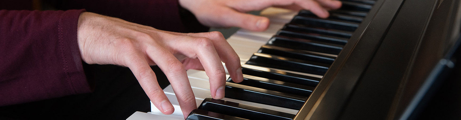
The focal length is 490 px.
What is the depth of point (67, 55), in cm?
54.5
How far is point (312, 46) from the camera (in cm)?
64.3
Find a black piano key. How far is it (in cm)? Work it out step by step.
Position in the image: (275, 86)
Endpoints: (229, 77), (311, 91)
Size in pixels = √((311 − 229)² + (91 − 77)²) = 83 px
True size ≈ 8.9 cm
Depth = focal length × true size ÷ size in pixels = 490 × 8.9 ÷ 83 = 52.5 cm
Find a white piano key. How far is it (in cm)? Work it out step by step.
Position in the image: (234, 100)
Endpoints: (190, 81), (296, 113)
Size in pixels = √((296 − 190)² + (113 − 81)²) = 111 px
True size ≈ 12.2 cm
Depth = focal length × true size ÷ size in pixels = 490 × 12.2 ÷ 111 = 53.9 cm
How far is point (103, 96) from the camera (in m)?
0.659
